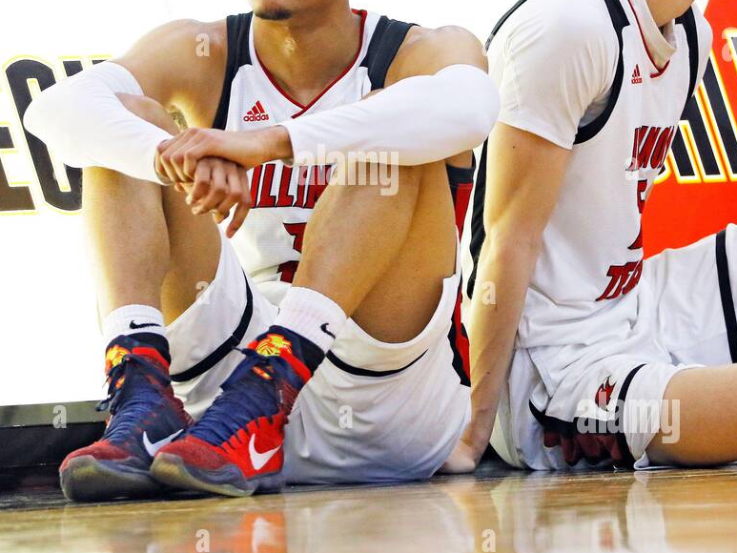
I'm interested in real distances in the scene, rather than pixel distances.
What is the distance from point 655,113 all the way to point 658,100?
0.02 metres

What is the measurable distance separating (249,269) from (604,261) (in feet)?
1.94

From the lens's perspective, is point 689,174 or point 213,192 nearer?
point 213,192

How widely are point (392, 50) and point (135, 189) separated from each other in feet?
1.60

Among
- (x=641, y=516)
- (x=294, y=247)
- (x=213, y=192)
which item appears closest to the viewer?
(x=641, y=516)

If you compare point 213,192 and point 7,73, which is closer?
point 213,192

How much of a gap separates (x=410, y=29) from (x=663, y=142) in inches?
18.9

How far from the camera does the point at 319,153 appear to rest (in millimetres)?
2095

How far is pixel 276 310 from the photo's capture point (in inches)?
91.9

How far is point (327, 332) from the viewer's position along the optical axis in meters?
2.09

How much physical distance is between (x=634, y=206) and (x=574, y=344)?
0.83 ft

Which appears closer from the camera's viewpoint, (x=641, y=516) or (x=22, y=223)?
(x=641, y=516)

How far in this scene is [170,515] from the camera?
1.79 m

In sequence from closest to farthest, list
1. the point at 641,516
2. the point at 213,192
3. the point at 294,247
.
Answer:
1. the point at 641,516
2. the point at 213,192
3. the point at 294,247

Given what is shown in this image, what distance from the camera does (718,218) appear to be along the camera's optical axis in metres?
2.72

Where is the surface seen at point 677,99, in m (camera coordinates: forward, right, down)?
(2.49, 0.53, -0.30)

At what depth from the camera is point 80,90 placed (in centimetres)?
214

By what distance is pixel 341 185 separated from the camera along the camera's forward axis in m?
2.12

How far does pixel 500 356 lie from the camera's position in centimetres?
239

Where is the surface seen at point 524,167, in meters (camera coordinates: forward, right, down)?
(2.36, 0.25, -0.18)

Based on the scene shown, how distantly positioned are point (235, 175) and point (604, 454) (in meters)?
0.82

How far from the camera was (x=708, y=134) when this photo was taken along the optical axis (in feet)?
8.88

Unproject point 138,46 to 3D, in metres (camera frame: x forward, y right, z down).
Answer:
(2.30, -0.36, -0.36)
